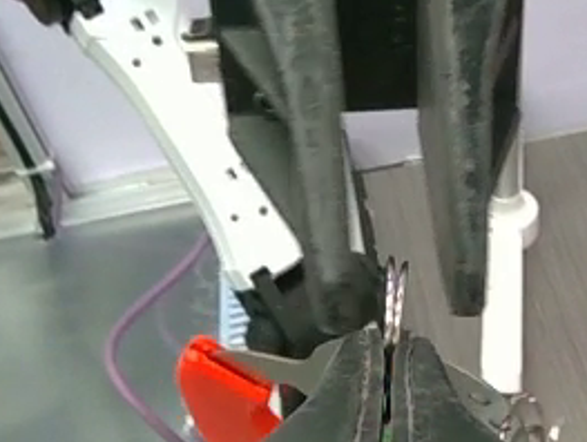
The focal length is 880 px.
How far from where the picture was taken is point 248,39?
0.614 feet

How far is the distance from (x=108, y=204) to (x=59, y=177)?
0.06 m

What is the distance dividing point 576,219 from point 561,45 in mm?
189

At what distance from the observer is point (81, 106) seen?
2.770ft

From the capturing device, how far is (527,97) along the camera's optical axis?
2.822ft

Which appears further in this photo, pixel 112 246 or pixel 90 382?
pixel 112 246

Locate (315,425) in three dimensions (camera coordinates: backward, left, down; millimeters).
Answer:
(-100, -3, 23)

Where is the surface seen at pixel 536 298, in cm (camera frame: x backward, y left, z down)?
(-68.5, -19.5, 6.2)

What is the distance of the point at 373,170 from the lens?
0.85 metres

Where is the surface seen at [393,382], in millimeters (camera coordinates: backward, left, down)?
(-117, -14, 22)

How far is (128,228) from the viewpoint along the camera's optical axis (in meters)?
0.85

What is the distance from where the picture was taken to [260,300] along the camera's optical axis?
54.9 centimetres

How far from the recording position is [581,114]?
0.86m

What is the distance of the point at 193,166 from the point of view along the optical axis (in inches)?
21.34

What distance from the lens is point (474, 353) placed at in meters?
0.66

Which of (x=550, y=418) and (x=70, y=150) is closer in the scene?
(x=550, y=418)

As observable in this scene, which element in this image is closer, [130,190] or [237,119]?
[237,119]

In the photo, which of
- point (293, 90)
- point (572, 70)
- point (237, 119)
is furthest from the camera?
point (572, 70)

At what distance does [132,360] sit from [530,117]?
0.45m

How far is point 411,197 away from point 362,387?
701mm

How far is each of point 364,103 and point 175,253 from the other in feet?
2.04

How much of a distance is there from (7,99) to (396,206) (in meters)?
0.36

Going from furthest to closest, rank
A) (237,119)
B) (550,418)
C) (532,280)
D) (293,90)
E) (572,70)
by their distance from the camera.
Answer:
1. (572,70)
2. (532,280)
3. (550,418)
4. (237,119)
5. (293,90)
